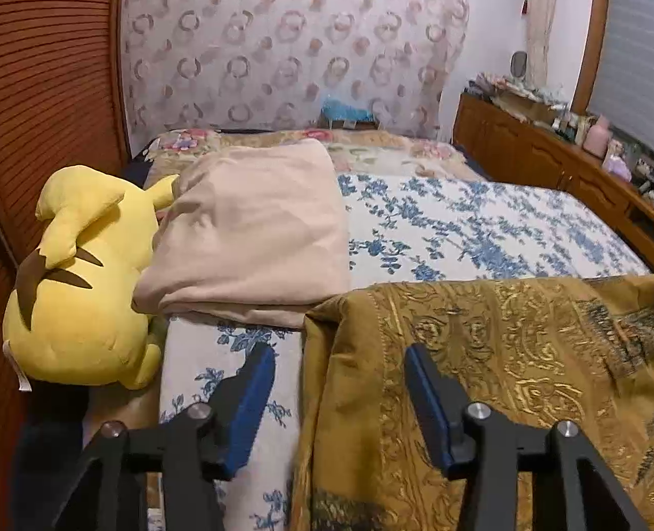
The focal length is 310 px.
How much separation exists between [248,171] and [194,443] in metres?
0.286

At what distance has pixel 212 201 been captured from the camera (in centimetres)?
27.1

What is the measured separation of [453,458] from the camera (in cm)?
6.0

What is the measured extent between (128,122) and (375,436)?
2.310 meters

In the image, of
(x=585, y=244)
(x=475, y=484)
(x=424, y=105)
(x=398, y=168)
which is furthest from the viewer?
(x=424, y=105)

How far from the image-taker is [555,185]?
4.254ft

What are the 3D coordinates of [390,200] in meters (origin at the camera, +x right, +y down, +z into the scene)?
(0.078, -0.081, 0.376)

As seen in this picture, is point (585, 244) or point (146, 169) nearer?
point (585, 244)

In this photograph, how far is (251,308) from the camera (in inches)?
8.41

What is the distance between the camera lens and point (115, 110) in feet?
2.771

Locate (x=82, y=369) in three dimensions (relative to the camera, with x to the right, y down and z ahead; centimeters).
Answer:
(-30.9, 12.8, 28.7)

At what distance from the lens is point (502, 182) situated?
1.730 metres

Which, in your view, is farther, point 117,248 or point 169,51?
point 169,51

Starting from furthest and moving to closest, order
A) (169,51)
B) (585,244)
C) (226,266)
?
(169,51) → (585,244) → (226,266)

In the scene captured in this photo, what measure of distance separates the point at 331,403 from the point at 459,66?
8.062ft

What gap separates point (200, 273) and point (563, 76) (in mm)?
2384

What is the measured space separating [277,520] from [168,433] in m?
0.103

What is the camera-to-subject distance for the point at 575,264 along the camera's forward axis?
12.38 inches

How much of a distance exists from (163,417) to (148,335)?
0.335 meters

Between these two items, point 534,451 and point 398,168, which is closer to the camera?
point 534,451

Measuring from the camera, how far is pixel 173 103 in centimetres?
166.7

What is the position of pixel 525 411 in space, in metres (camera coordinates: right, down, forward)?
(0.117, 0.087, 0.143)

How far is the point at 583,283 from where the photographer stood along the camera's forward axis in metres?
0.235
